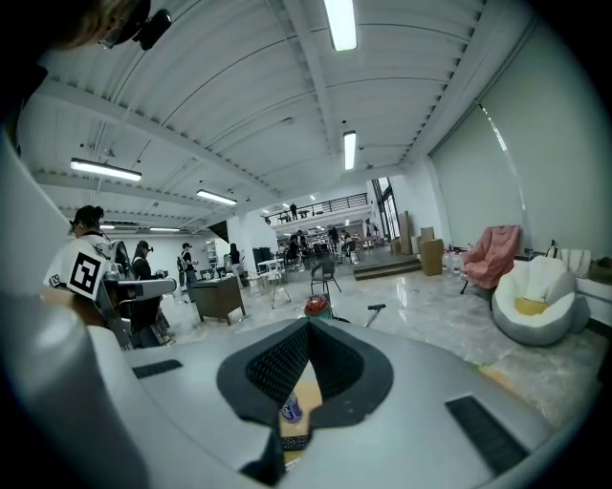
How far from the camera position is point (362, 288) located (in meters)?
2.693

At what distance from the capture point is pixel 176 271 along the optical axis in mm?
4320

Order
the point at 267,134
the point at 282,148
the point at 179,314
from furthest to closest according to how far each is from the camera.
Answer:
the point at 179,314, the point at 282,148, the point at 267,134

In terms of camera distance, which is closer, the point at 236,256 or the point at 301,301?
the point at 301,301

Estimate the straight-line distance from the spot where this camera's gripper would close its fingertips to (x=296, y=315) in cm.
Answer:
228.3

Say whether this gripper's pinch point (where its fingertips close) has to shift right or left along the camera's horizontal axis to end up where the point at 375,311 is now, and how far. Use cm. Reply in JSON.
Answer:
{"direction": "right", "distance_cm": 90.7}

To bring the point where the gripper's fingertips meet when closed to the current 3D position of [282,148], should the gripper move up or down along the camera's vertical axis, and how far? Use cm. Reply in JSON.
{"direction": "up", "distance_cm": 180.4}

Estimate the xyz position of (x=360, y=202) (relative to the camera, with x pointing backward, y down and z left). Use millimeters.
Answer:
(-4876, -1557, -1863)

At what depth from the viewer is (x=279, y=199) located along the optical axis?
165.00 inches

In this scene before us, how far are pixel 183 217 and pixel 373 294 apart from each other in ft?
19.819

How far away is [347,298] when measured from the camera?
2.434 metres

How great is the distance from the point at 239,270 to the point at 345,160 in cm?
439.3

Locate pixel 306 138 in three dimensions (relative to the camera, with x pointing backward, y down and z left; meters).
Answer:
(-2.130, -1.834, 0.021)

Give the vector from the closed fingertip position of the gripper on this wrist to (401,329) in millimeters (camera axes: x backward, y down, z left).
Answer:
(-1164, 834, -1009)

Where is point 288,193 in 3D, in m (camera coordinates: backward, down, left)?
(-4.137, -1.584, 0.577)

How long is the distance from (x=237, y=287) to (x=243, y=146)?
7.986 ft

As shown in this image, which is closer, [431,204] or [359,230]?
[431,204]

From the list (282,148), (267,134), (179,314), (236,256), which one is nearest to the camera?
(267,134)

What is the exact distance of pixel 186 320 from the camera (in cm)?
227.2

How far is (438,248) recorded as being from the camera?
7.562 ft

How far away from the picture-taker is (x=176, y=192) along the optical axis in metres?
2.605

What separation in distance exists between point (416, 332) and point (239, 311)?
2.877m

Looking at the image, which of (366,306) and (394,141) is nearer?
(366,306)

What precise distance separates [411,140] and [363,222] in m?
2.995

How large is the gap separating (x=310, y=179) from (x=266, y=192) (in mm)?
1227

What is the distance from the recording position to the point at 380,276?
3.145 m

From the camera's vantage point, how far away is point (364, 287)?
2.729 m
